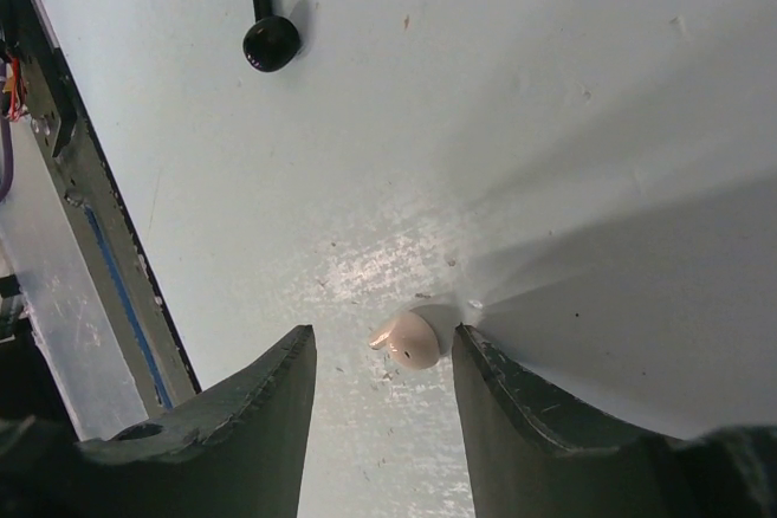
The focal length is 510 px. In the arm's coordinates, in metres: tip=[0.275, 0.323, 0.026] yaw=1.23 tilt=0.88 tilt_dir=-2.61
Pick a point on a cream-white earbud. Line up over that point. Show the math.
Cream-white earbud: pixel (406, 334)
Going straight down, the gripper lands at: (415, 320)
Error right in the picture ≈ -0.001 m
Error up in the picture ≈ -0.005 m
Picture right, in the arm's axes = (cos(yaw), sin(yaw)) = (cos(1.23), sin(1.23)) = (0.334, 0.942)
Picture up, in the arm's axes = (-sin(yaw), cos(yaw)) = (-0.942, 0.334)
Move = error right × picture right + error up × picture up = -0.001 × (0.334, 0.942) + (-0.005) × (-0.942, 0.334) = (0.004, -0.003) m
Goal = tip + move = (0.275, 0.323) + (0.004, -0.003) = (0.279, 0.320) m
Length of the move = √(0.004² + (-0.003)²) = 0.005 m
Already lined up (within 0.02 m)? 0.005 < 0.02, so yes
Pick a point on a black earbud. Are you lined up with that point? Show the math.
Black earbud: pixel (273, 43)
Going straight down, the gripper lands at: (415, 320)
Error right in the picture ≈ -0.053 m
Error up in the picture ≈ 0.081 m
Picture right, in the arm's axes = (cos(yaw), sin(yaw)) = (cos(1.23), sin(1.23)) = (0.334, 0.942)
Picture up, in the arm's axes = (-sin(yaw), cos(yaw)) = (-0.942, 0.334)
Move = error right × picture right + error up × picture up = -0.053 × (0.334, 0.942) + 0.081 × (-0.942, 0.334) = (-0.094, -0.023) m
Goal = tip + move = (0.275, 0.323) + (-0.094, -0.023) = (0.181, 0.300) m
Length of the move = √((-0.094)² + (-0.023)²) = 0.097 m
Lined up (within 0.02 m)? 0.097 ≥ 0.02, so no
